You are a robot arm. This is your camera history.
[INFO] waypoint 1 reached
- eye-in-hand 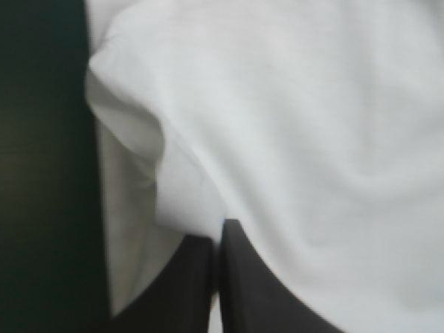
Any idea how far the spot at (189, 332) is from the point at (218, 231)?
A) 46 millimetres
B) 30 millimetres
A)
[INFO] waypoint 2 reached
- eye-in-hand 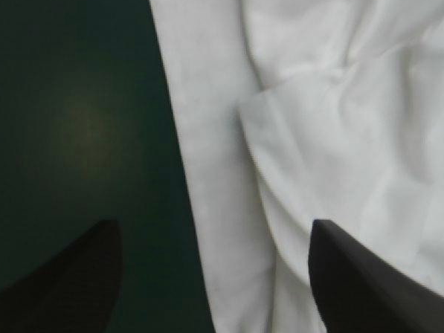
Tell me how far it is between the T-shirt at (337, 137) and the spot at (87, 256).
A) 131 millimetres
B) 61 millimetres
A)
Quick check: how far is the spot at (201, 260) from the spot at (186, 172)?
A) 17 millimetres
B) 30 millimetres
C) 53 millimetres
C)
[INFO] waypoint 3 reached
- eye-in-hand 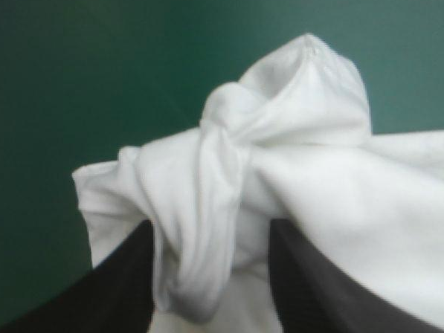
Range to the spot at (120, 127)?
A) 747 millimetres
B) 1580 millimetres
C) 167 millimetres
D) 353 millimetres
C)
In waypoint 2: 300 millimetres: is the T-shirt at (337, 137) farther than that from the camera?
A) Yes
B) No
B)
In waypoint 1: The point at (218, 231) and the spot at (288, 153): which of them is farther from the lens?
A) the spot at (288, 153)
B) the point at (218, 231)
A)
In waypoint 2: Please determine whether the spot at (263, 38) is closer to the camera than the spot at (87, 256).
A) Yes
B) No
B)
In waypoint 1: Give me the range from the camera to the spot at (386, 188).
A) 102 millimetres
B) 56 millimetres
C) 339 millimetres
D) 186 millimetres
D)
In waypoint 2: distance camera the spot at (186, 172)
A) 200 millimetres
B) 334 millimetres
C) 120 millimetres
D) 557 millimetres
A)
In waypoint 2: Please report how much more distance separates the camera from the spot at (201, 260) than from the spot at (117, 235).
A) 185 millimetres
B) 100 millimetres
B)
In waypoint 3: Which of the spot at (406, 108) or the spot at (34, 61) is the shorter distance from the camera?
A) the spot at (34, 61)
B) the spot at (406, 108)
B)
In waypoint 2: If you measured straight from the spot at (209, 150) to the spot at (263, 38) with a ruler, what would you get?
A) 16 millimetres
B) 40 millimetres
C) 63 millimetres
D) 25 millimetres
C)
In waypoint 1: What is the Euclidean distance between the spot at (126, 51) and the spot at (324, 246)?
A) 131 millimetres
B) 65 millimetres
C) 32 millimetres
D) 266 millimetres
A)
